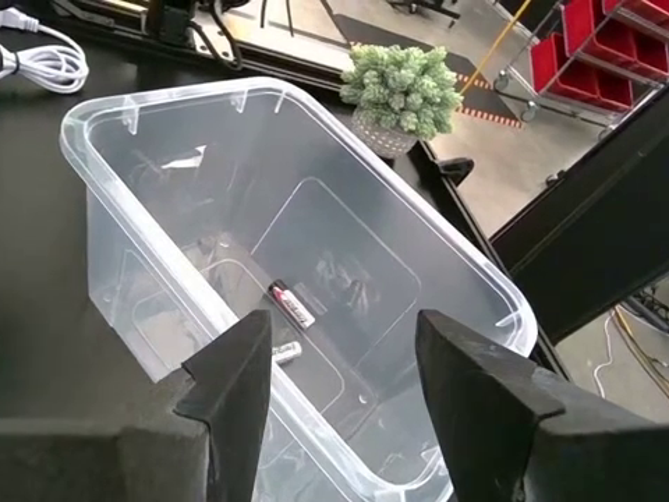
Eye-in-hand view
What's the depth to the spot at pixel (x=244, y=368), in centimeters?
Somewhere near 7.6cm.

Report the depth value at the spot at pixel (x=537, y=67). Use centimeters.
It's roughly 410.4cm from the lens.

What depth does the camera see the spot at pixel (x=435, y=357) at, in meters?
0.093m or so.

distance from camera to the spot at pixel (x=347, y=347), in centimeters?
Approximately 38.0cm.

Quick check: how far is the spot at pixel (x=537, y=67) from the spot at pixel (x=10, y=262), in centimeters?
Best guess: 458.1cm.

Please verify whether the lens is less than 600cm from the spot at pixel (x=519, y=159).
Yes

